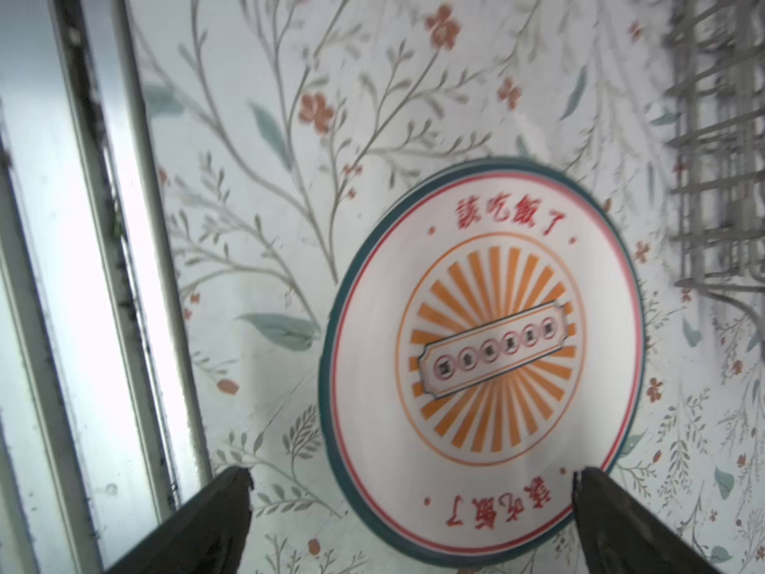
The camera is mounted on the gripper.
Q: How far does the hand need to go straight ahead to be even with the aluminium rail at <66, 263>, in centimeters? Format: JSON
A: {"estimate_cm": 6.0}
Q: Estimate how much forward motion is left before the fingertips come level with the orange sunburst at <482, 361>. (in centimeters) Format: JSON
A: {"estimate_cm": 7.8}
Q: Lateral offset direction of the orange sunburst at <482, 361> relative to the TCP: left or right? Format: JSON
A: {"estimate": "right"}
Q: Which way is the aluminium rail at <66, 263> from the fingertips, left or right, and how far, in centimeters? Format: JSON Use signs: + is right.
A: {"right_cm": -13.1}
